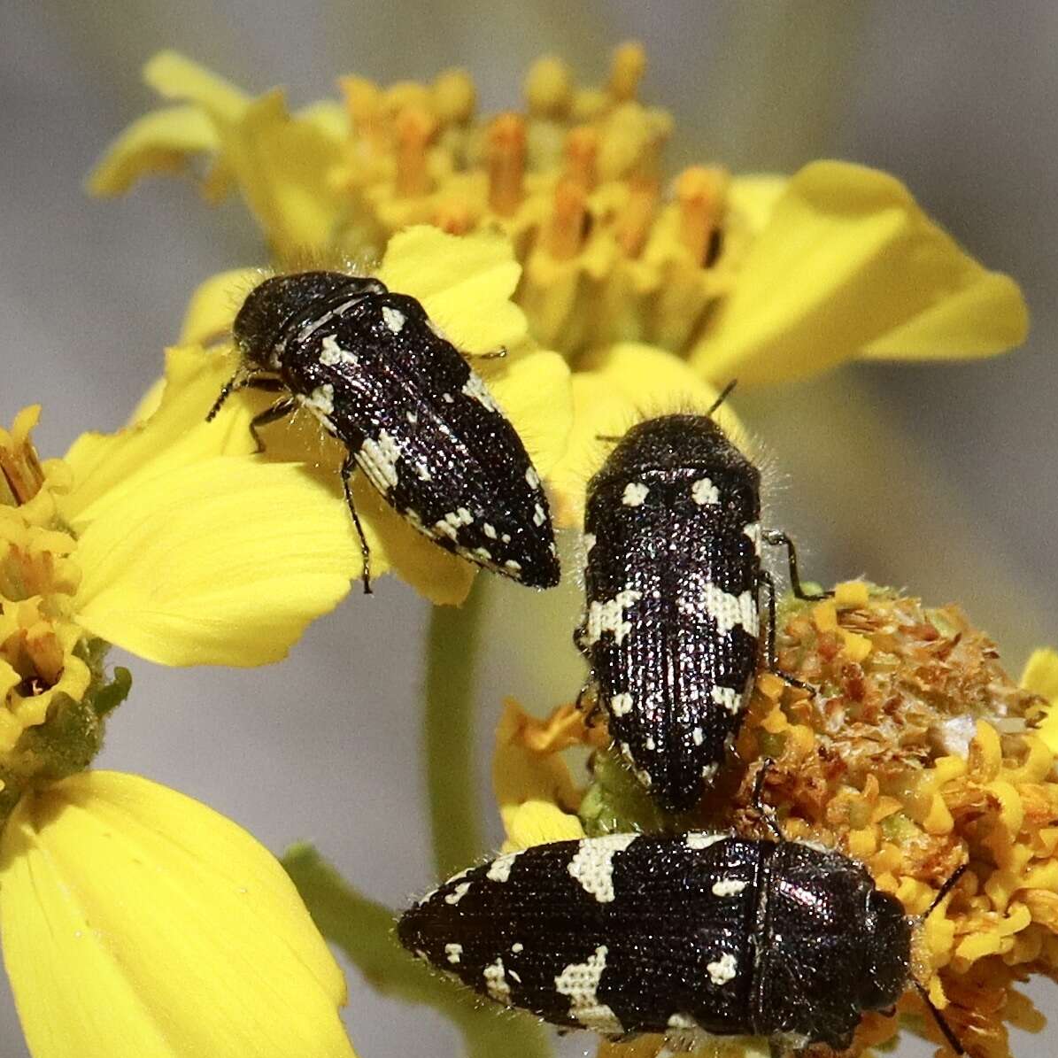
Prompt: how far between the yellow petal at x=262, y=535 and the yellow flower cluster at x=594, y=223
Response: ~16mm

